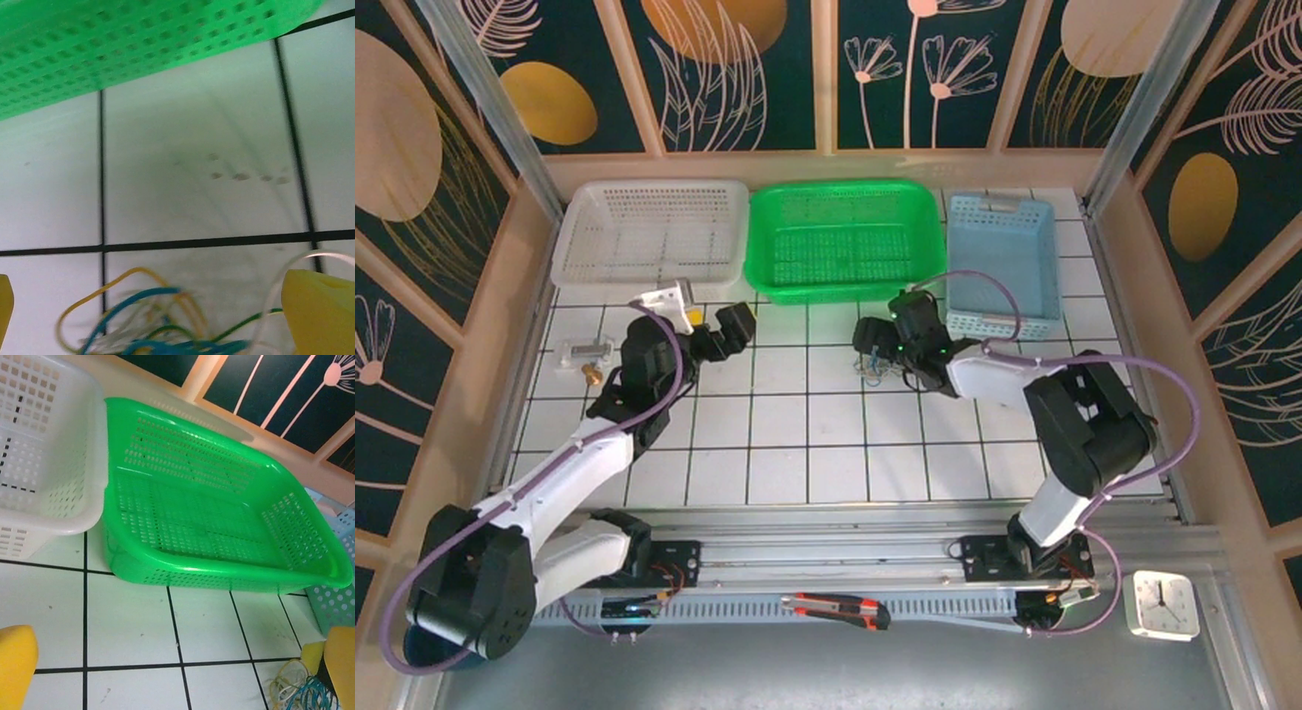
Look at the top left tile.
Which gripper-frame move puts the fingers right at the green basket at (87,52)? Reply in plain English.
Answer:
2.4 centimetres left, 6.6 centimetres up and 6.9 centimetres forward to reach the green basket at (87,52).
